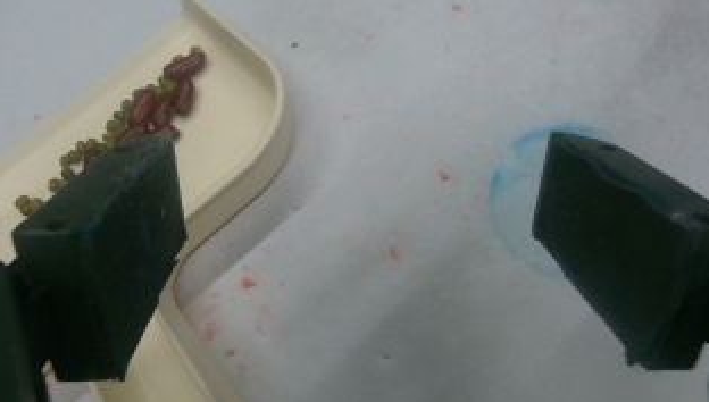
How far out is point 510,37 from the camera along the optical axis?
0.17 metres

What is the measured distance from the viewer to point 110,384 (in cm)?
14.4

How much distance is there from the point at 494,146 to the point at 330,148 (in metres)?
0.05

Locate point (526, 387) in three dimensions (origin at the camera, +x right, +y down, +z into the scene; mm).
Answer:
(42, 46, 124)

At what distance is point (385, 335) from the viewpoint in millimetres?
136

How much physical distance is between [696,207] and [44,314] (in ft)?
0.32

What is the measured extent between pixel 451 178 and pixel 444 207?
0.01 meters

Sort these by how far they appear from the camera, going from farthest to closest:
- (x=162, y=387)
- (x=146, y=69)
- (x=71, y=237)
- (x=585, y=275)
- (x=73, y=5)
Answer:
1. (x=73, y=5)
2. (x=146, y=69)
3. (x=162, y=387)
4. (x=585, y=275)
5. (x=71, y=237)

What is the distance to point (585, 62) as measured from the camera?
0.16m

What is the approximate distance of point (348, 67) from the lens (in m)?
0.18

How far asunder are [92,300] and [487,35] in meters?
0.15

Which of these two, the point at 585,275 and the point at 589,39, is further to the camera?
the point at 589,39

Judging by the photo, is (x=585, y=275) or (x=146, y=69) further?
(x=146, y=69)

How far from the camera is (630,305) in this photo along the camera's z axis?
8.3cm

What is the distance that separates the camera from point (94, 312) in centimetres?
7.1

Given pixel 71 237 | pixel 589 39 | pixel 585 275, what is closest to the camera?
pixel 71 237

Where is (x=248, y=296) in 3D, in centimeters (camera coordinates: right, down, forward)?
(-3.2, 2.9, 15.0)

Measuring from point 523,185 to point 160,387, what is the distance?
0.402 feet

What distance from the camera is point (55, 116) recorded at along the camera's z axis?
20.5 cm

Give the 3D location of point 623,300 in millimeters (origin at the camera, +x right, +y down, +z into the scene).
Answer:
(45, 17, 84)

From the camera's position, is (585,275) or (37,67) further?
(37,67)

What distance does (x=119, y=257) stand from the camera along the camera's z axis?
0.254ft

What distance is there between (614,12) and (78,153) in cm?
20.3
